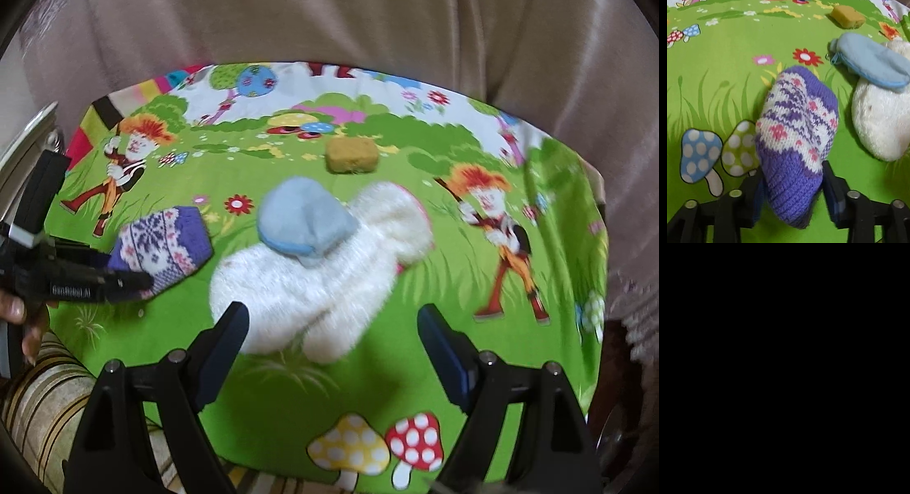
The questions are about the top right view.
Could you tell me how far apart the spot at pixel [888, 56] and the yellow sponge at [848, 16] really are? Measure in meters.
0.114

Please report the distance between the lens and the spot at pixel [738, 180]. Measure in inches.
5.0

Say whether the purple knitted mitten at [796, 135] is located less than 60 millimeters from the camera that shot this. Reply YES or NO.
NO

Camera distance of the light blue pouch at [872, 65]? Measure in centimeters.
17.1

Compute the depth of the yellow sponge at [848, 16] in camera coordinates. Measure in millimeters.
220

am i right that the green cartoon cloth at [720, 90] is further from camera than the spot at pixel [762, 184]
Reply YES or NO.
YES

